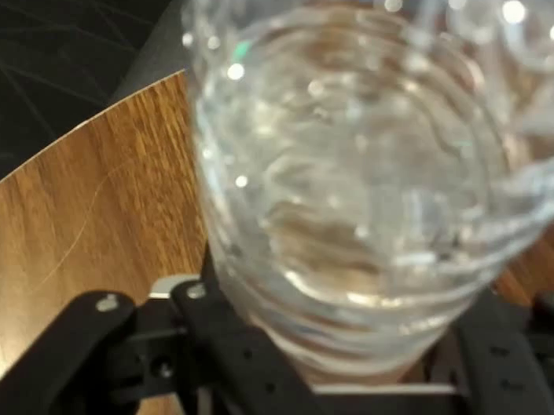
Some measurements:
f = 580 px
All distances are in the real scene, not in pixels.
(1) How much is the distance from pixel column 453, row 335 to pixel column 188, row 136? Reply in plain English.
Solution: Around 6.5 inches.
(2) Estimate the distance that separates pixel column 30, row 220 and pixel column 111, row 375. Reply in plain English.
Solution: About 5.4 inches apart.
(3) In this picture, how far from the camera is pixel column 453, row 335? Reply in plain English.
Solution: Depth: 4.5 inches.
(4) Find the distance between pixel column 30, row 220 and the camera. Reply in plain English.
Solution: It's roughly 8.9 inches from the lens.
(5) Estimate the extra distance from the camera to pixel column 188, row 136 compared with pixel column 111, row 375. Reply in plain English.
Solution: That's about 5.6 inches.
